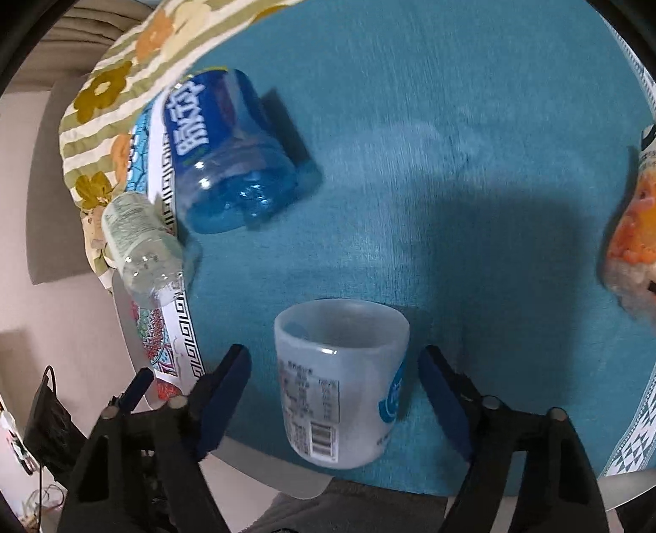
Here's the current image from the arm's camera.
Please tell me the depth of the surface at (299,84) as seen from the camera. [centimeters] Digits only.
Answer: 13.8
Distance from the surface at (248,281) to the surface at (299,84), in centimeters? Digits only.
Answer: 14.0
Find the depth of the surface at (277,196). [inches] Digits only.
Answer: 5.5
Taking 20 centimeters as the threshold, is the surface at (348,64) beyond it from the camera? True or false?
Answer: False.
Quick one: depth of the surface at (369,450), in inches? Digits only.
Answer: 3.8
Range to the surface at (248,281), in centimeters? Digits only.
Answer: 17.9
